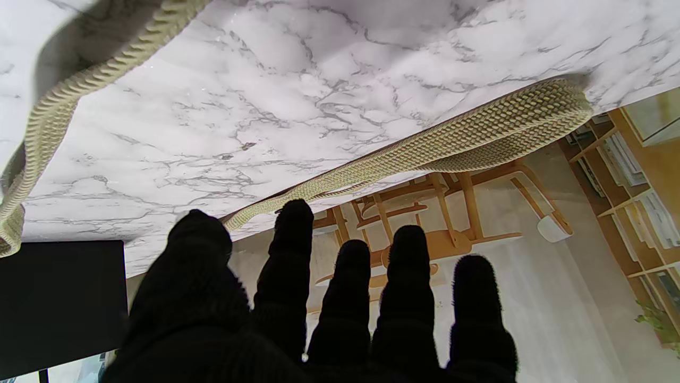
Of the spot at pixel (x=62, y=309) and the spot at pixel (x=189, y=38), the spot at pixel (x=62, y=309) is higher.
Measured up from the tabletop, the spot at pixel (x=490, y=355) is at 151 millimetres.
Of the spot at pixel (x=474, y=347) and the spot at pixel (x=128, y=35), the spot at pixel (x=128, y=35) is lower.
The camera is 115 millimetres above the tabletop.
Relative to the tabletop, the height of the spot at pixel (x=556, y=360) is 332 millimetres.
